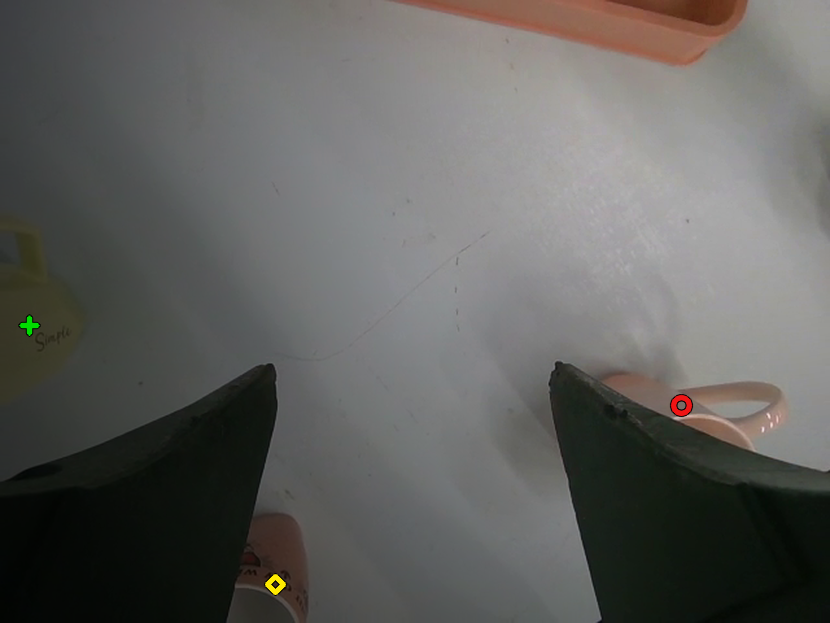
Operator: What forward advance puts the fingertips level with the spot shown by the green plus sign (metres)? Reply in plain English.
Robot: Moving straight along its axis, the tool tip reaches the level of the spot shown by the green plus sign after 0.086 metres.
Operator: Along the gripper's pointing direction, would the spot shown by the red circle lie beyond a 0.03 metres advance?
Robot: Yes
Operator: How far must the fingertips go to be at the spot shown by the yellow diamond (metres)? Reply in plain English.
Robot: Measured at the fingertips, my distance to the spot shown by the yellow diamond is 0.209 metres.
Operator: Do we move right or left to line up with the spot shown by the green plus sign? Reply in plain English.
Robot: The side of the gripper that the spot shown by the green plus sign is on is the left.
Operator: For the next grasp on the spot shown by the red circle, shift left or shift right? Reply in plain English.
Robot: To grasp the spot shown by the red circle, the jaws have to slide right.
